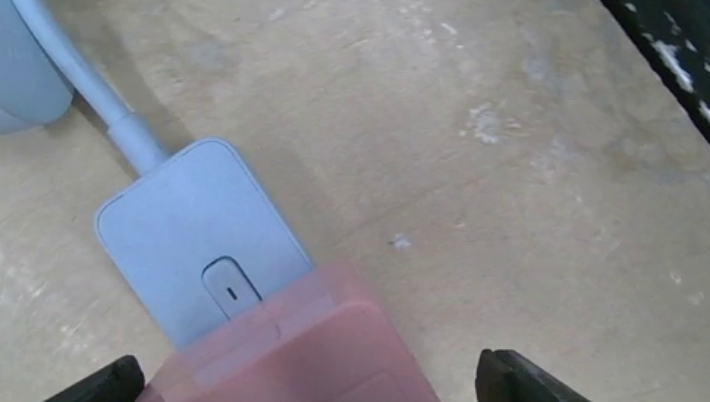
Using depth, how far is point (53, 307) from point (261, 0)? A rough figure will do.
112 millimetres
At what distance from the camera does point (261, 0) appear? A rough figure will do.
195 millimetres
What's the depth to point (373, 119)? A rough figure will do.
197 millimetres
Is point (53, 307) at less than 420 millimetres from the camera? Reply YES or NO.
YES
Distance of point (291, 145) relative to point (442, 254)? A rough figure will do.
58 millimetres
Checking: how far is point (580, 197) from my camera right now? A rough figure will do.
202 millimetres
